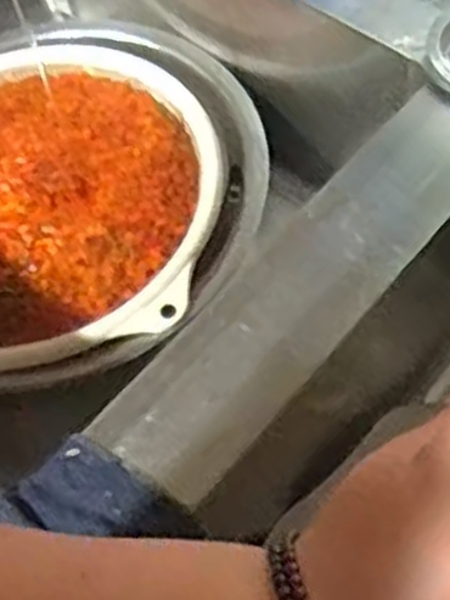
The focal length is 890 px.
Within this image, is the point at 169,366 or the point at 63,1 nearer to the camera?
the point at 169,366

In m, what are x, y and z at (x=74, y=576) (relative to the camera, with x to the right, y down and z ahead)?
(-0.043, 0.078, 0.275)

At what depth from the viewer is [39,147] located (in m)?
0.781

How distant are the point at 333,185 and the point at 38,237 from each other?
0.279 m

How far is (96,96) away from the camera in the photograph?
2.683 feet

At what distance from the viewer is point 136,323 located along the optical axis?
0.688 meters

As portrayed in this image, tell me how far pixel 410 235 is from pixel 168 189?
0.904ft

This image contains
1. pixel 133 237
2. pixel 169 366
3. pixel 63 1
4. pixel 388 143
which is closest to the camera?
pixel 169 366

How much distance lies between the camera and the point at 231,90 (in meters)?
0.795

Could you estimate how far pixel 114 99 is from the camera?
812 mm

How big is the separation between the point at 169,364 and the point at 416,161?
20.4 centimetres

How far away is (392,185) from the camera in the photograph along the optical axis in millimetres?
558

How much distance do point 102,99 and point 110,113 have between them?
23 millimetres

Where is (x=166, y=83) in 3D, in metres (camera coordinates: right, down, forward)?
(-0.056, -0.203, 0.822)

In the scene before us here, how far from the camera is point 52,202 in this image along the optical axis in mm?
765

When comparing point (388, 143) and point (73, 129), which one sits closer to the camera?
point (388, 143)

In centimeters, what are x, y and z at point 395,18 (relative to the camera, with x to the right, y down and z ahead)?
(13.0, -21.3, 65.3)

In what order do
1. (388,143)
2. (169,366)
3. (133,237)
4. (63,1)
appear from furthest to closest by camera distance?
1. (63,1)
2. (133,237)
3. (388,143)
4. (169,366)

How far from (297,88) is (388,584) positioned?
54.6 cm

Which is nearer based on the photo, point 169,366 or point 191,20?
point 169,366

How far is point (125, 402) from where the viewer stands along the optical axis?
1.691ft

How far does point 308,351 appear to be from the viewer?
20.28 inches
